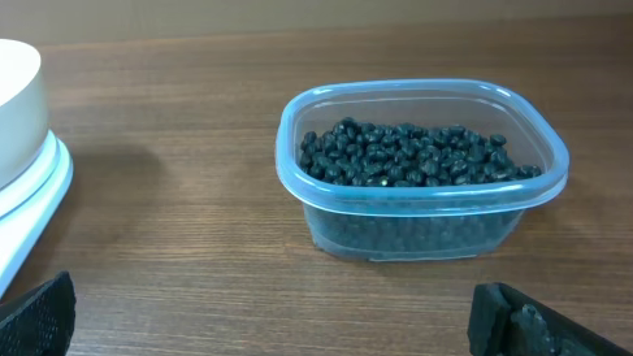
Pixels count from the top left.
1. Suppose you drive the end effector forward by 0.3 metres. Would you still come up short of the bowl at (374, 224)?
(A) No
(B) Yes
(A) No
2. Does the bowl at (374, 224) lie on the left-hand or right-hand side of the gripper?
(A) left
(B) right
(B) right
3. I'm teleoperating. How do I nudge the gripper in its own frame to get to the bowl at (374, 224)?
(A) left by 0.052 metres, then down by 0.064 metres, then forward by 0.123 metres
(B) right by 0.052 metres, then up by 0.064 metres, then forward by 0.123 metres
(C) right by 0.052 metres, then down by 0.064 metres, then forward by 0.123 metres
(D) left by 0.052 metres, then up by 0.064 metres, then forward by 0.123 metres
(C) right by 0.052 metres, then down by 0.064 metres, then forward by 0.123 metres
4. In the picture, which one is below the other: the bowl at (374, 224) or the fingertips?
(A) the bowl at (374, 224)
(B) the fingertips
(B) the fingertips
